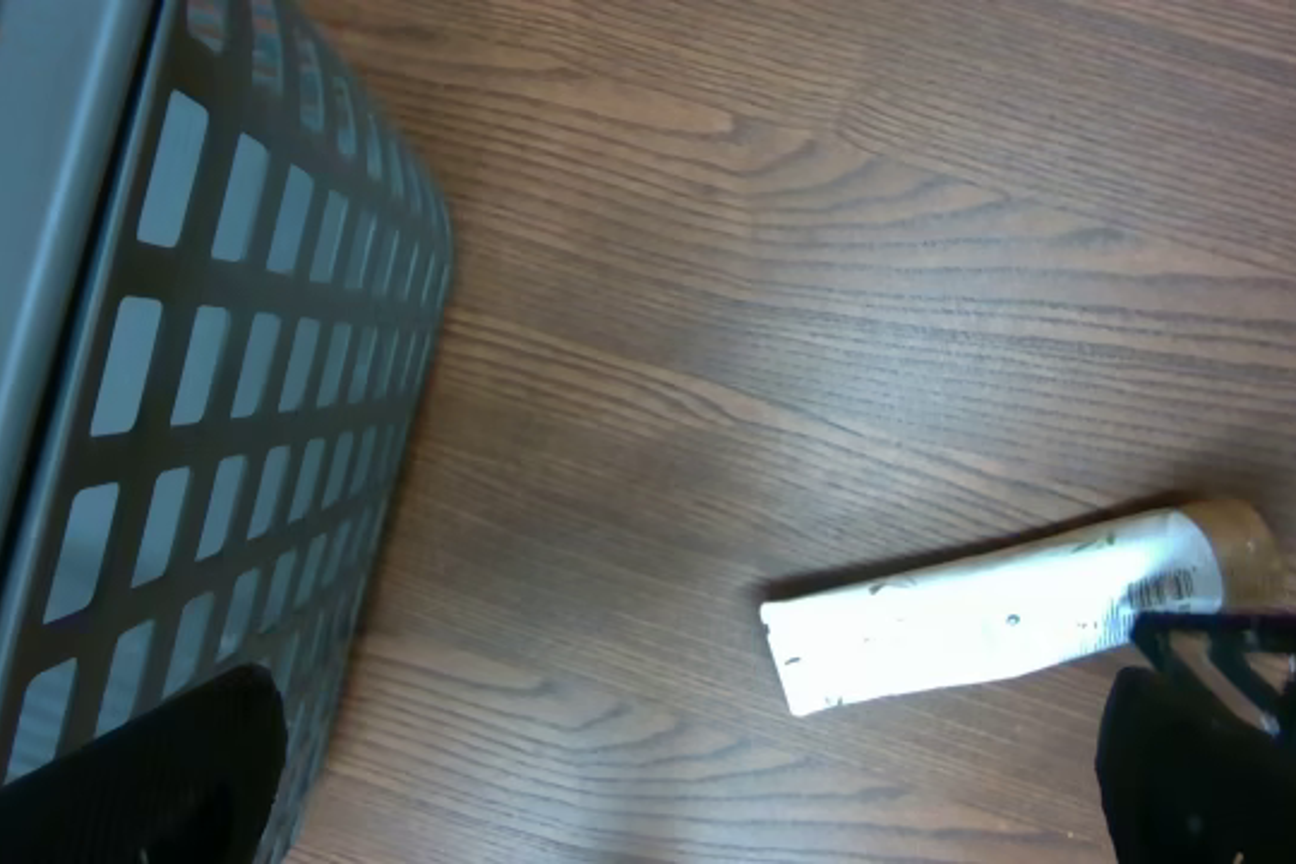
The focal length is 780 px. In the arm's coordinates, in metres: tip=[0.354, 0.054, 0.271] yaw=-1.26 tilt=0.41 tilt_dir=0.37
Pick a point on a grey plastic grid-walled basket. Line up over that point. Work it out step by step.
Grey plastic grid-walled basket: pixel (202, 481)
Going straight down, the gripper lands at: (693, 479)
Error right in the picture ~ -0.111 m
Error up in the picture ~ 0.018 m
Picture right, in the arm's axes = (cos(yaw), sin(yaw)) = (cos(-1.26), sin(-1.26)) = (0.306, -0.952)
Picture up, in the arm's axes = (-sin(yaw), cos(yaw)) = (0.952, 0.306)
Move = error right * picture right + error up * picture up = -0.111 * (0.306, -0.952) + 0.018 * (0.952, 0.306) = (-0.017, 0.111) m
Target = tip + move = (0.354, 0.054) + (-0.017, 0.111) = (0.337, 0.165) m
Length of the move = sqrt((-0.017)**2 + 0.111**2) = 0.112 m
Lined up to begin with (within 0.02 m)? 0.112 >= 0.02, so no
